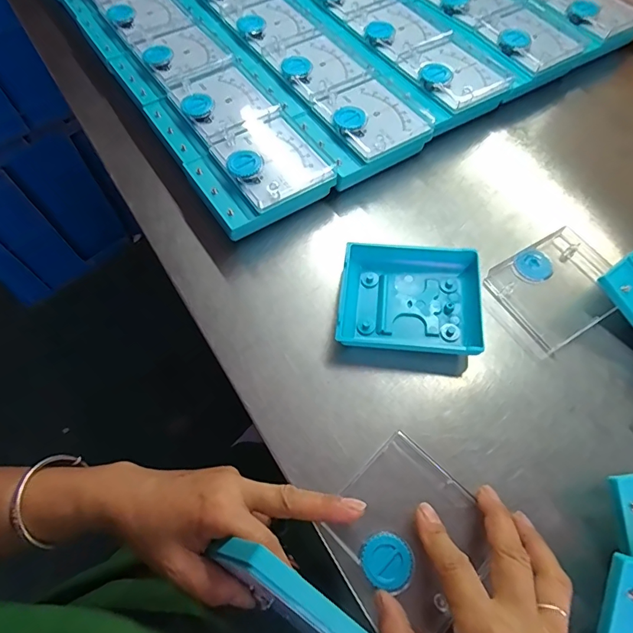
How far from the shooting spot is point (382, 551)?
27.5cm

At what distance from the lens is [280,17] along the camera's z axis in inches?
20.15

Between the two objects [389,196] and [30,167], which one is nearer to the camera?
[389,196]

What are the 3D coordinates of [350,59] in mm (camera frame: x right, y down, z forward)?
(38, -288, 477)

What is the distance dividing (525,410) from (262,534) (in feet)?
0.706

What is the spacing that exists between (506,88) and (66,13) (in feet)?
1.863

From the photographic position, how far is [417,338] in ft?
1.157

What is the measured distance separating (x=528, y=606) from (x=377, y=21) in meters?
0.567

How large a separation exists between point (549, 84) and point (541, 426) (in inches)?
16.55

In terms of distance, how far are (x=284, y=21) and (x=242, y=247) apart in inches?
12.12

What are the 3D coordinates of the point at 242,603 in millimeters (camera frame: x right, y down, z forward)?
(-47, 181, 269)

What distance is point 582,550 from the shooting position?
0.926 ft

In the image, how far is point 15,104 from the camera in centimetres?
97.3

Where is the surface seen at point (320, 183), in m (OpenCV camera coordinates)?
(0.004, -0.123, 0.395)

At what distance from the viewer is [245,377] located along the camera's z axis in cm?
34.2

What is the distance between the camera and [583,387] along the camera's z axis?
0.339 m

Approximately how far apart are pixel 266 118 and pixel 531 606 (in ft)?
1.427

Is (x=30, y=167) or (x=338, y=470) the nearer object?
(x=338, y=470)

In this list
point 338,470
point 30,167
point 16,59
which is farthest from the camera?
point 30,167

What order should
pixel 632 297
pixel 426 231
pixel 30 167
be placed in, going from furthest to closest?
pixel 30 167 → pixel 426 231 → pixel 632 297

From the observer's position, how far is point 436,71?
0.448 meters

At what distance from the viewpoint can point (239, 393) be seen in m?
0.336

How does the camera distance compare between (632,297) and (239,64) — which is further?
(239,64)
